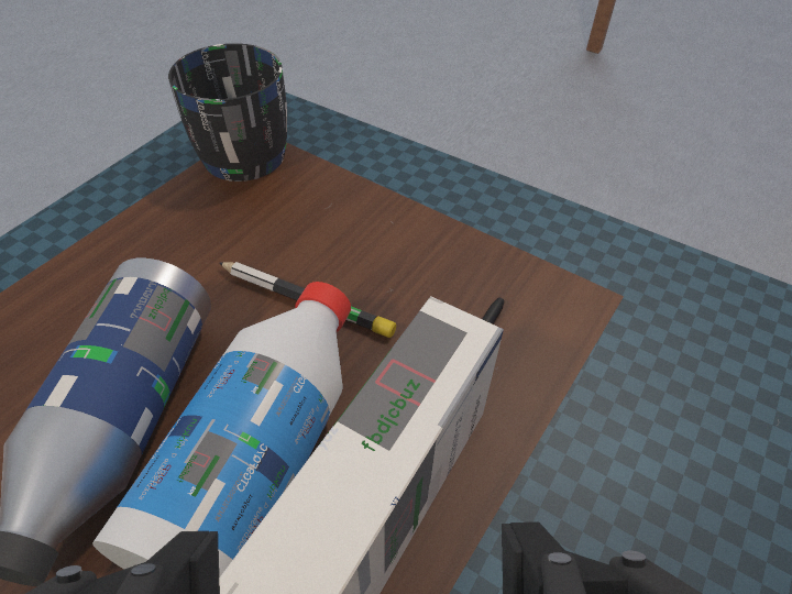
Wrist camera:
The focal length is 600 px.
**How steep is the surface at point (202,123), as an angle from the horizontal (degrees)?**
88

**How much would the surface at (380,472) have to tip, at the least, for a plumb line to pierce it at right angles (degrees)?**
0

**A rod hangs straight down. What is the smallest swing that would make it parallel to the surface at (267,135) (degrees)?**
5

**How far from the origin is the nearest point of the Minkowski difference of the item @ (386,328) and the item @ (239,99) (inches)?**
3.6

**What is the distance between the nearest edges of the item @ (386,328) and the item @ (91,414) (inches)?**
1.6

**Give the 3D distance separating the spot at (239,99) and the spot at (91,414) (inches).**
9.4

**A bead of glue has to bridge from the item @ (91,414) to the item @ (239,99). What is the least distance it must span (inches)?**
5.3

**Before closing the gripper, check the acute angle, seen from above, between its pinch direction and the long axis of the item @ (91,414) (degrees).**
79

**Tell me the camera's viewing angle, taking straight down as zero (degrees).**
41

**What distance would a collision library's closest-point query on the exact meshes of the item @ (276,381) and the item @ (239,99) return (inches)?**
6.0

